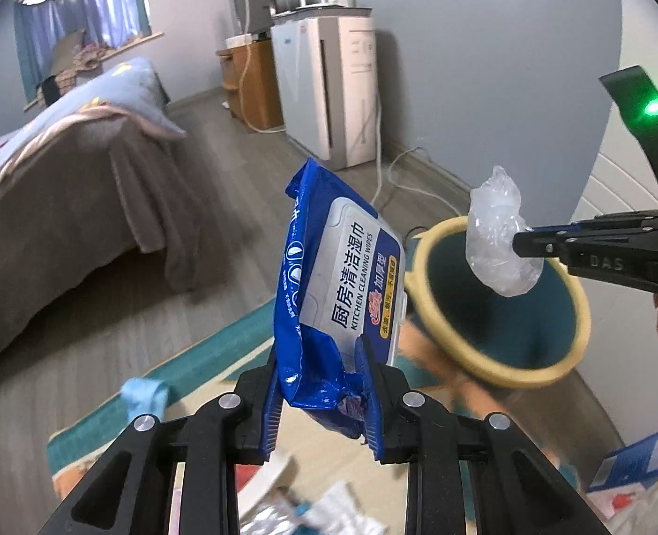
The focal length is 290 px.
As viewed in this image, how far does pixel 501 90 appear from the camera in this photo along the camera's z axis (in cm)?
52.0

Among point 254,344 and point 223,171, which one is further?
point 223,171

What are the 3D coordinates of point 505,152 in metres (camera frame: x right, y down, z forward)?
(0.461, -0.302, 0.610)

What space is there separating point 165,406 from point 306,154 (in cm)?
105.0

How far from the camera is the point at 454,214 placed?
0.81m

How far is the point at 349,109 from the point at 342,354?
944mm

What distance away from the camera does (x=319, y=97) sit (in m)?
0.81

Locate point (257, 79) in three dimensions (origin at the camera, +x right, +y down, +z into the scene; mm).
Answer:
(-350, -938, 1182)

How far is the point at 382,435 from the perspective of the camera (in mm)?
66

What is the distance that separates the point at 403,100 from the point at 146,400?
104.1cm

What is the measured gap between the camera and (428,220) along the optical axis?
31.42 inches

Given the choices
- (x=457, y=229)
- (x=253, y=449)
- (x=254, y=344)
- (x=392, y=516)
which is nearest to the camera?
(x=253, y=449)

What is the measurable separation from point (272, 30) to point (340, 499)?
4.232 ft

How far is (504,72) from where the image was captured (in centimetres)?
48.1

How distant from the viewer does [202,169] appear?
1142 mm

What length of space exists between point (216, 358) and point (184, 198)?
560 millimetres

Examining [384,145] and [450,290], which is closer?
[450,290]

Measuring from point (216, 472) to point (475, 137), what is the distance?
2.844ft

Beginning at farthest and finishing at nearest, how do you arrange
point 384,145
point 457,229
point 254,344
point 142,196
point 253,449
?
point 384,145 > point 142,196 > point 457,229 > point 254,344 > point 253,449

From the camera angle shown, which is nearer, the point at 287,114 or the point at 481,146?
the point at 481,146

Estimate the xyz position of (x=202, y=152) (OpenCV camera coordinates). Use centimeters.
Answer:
(-64.2, -59.2, 129.0)

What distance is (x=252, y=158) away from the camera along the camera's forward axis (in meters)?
1.16

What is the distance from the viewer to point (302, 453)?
0.23 metres
